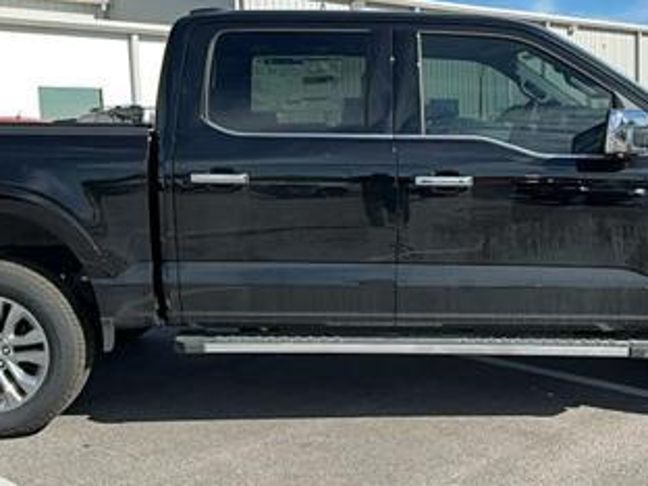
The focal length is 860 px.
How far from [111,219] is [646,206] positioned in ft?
8.55

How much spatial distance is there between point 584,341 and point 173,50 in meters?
2.52

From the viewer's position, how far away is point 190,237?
4260 mm

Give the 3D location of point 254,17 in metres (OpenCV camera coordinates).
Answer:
(-0.36, -1.16, 4.38)

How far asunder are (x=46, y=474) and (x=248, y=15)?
2.41m

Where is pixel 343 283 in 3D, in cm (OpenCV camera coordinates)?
(10, 20, 424)

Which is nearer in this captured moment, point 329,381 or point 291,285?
point 291,285

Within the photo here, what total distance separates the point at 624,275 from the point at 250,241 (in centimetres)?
184

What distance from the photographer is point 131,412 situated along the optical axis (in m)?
4.75

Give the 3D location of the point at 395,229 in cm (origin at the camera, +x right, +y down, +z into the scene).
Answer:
(35, -7, 417)

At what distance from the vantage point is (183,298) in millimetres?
4336

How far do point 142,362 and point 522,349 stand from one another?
106 inches

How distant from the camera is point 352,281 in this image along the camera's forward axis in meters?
4.23

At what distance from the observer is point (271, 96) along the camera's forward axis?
4.28 metres

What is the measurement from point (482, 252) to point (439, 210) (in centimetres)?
30

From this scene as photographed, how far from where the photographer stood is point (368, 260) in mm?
4212

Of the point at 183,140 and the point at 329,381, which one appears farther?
the point at 329,381

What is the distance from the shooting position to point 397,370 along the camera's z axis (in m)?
5.30

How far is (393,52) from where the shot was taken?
426cm

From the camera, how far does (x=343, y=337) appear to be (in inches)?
169
